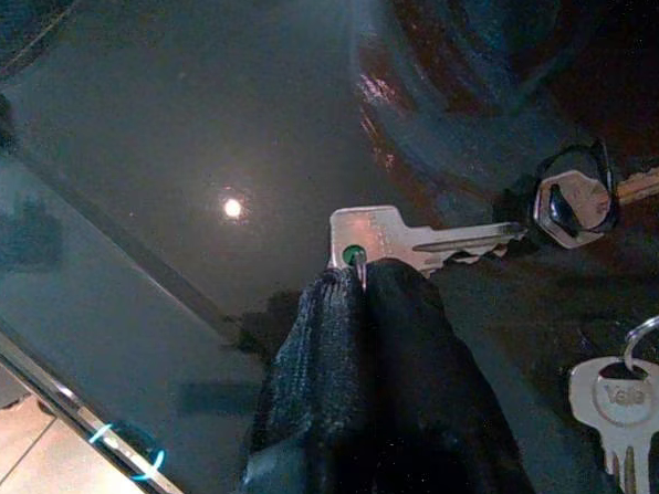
So how far away from us is the keys at pixel [414, 241] in this picture? Measure in mm. Answer not visible if you can't see it.
Answer:
Around 136 millimetres
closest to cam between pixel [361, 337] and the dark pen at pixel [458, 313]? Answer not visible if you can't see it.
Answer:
not visible
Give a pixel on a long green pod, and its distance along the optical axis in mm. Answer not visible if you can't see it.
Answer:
not visible
